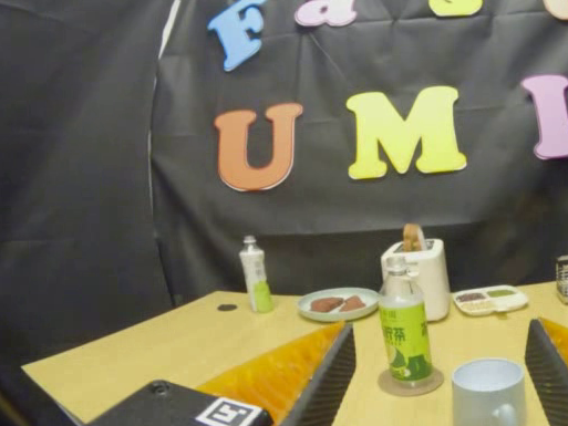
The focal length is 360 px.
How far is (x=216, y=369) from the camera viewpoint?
55.1cm

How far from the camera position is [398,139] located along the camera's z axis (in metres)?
0.984

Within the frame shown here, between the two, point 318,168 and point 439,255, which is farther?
point 318,168

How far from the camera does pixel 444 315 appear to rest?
0.647m

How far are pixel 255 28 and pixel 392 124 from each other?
69.4 centimetres

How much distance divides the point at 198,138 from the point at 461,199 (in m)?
0.900

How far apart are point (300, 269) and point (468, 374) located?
803mm

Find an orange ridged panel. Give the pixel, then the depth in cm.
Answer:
(278,370), 11.9 cm

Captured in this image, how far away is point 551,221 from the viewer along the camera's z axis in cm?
79.2

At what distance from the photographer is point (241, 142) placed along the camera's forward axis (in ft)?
3.857

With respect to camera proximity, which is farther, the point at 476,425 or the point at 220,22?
the point at 220,22

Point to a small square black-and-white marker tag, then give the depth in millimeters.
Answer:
[231,416], 82 millimeters

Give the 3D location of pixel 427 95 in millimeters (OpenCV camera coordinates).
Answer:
(410, -407, 951)

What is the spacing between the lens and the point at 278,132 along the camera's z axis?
1131 mm

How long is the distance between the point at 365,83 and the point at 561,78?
0.625 m

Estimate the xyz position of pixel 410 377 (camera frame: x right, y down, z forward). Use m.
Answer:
(0.143, 0.258, 0.413)

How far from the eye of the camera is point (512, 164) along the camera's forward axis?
831 millimetres

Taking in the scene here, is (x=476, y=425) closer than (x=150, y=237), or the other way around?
(x=476, y=425)

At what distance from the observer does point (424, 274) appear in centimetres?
64.7
